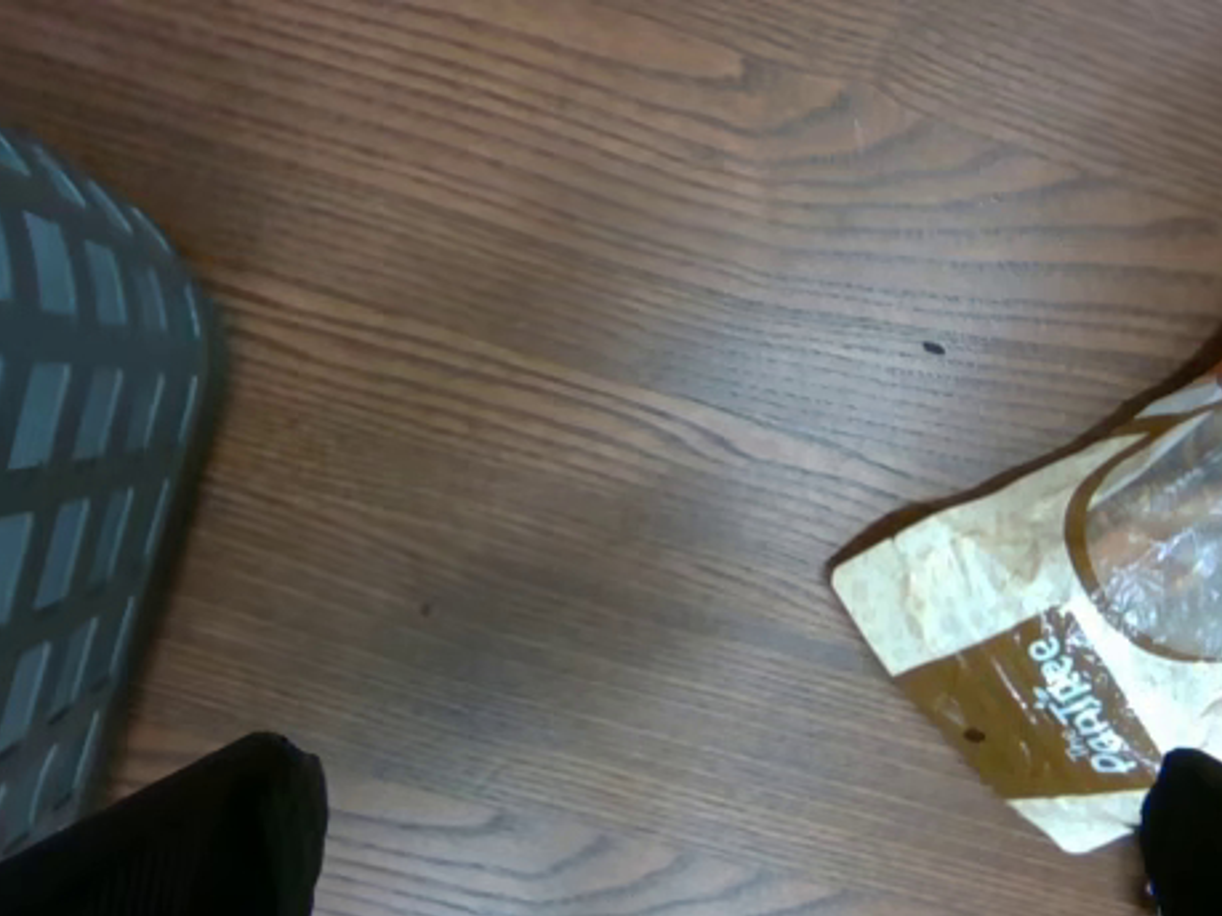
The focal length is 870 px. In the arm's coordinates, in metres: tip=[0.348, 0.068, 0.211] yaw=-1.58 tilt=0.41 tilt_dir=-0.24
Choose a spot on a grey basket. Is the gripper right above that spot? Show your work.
Grey basket: at (46, 336)
Going straight down, the gripper lands at: (662, 542)
Offset right in the picture ~ -0.136 m
Offset up in the picture ~ 0.059 m
Picture right, in the arm's axes = (cos(yaw), sin(yaw)) = (cos(-1.58), sin(-1.58)) = (-0.009, -1.000)
Picture up, in the arm's axes = (-sin(yaw), cos(yaw)) = (1.000, -0.009)
Move = offset right * picture right + offset up * picture up = -0.136 * (-0.009, -1.000) + 0.059 * (1.000, -0.009) = (0.060, 0.135) m
New position = tip + move = (0.348, 0.068) + (0.060, 0.135) = (0.408, 0.203) m
Distance to move = sqrt(0.060**2 + 0.135**2) = 0.148 m
Lined up (within 0.02 m)? 0.148 >= 0.02, so no
